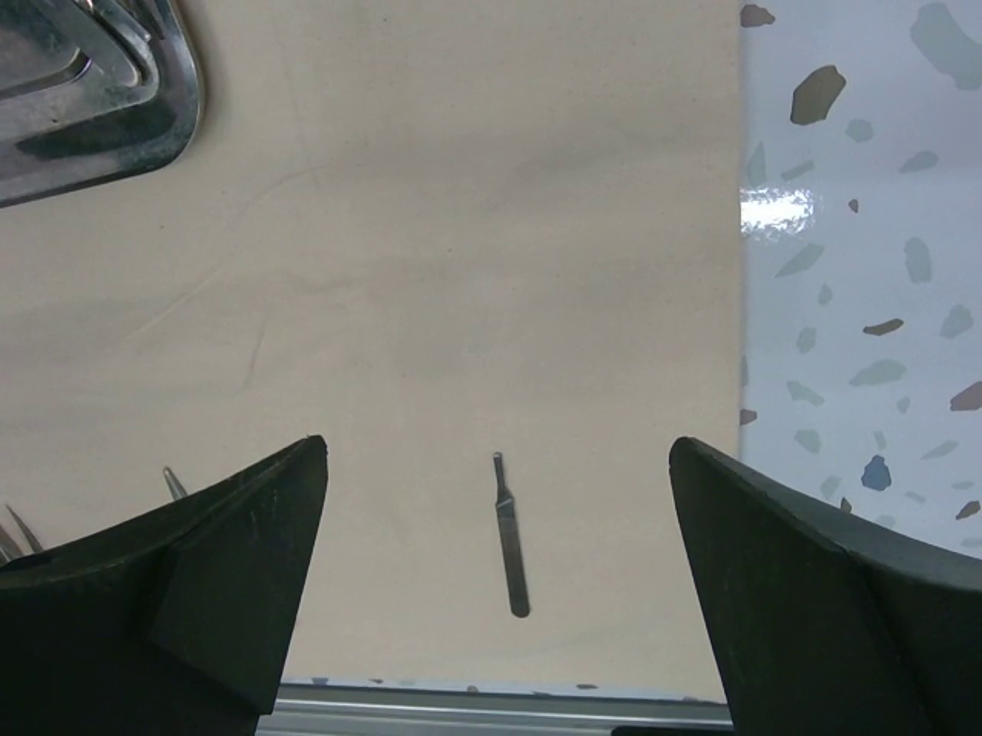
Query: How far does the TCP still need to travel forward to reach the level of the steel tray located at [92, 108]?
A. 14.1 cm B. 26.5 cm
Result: A. 14.1 cm
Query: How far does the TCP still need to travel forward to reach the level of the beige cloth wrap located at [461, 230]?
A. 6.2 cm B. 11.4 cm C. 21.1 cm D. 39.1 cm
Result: B. 11.4 cm
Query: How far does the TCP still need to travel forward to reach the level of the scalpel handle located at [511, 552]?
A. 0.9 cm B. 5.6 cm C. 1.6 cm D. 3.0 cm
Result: B. 5.6 cm
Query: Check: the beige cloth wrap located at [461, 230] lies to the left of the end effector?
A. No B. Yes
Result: B. Yes
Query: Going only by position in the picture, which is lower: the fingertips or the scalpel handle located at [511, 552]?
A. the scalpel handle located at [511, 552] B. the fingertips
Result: A. the scalpel handle located at [511, 552]
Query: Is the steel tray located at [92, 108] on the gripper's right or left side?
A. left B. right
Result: A. left
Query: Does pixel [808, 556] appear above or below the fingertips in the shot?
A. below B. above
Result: A. below
